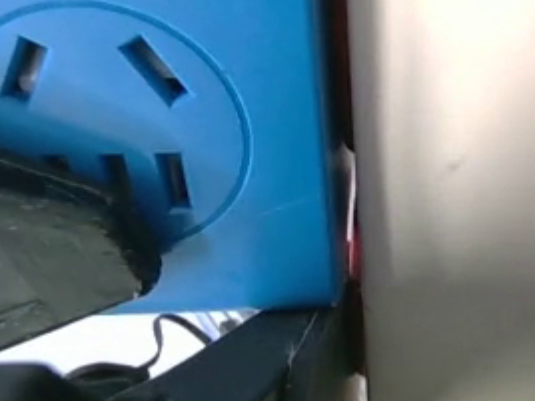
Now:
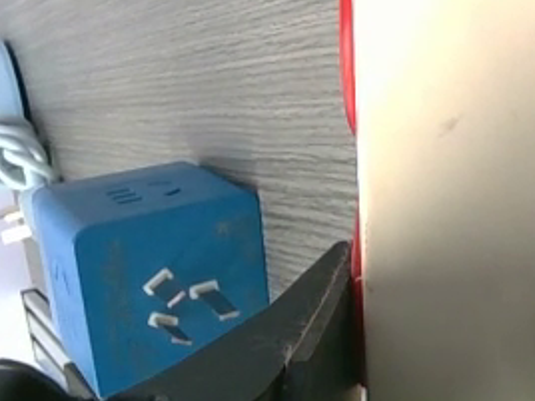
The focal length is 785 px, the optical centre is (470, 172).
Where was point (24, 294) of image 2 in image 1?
hidden
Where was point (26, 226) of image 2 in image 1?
hidden
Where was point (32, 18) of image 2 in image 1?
out of view
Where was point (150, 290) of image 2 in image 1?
hidden
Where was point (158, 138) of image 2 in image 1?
hidden
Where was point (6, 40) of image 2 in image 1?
hidden
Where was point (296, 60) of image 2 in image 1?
hidden
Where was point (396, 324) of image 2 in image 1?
moved
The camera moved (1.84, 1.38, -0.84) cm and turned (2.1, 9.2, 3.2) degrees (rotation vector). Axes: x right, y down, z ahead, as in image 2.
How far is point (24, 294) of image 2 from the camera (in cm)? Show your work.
Match in image 1: hidden, so can't triangulate
Estimated depth ≈ 73.8 cm
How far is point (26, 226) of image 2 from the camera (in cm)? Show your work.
Match in image 1: hidden, so can't triangulate
Estimated depth ≈ 49.5 cm
